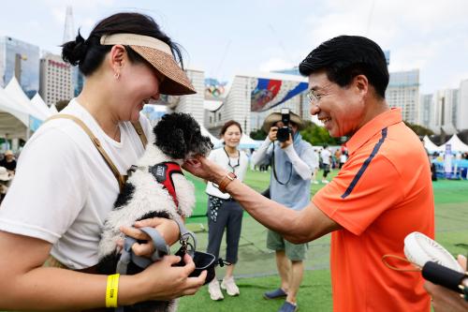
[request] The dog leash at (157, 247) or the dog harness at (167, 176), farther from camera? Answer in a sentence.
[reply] Ranking the dog leash at (157, 247) and the dog harness at (167, 176) by depth, the farther comes out as the dog harness.
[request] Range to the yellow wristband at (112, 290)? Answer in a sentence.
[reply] From the lens, the yellow wristband at (112, 290) is about 32.3 inches away.
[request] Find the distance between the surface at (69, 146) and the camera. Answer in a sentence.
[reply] The surface at (69, 146) sits 32.6 inches from the camera.
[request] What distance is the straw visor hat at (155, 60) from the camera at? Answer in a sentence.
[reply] Measured from the camera, the straw visor hat at (155, 60) is 37.7 inches away.
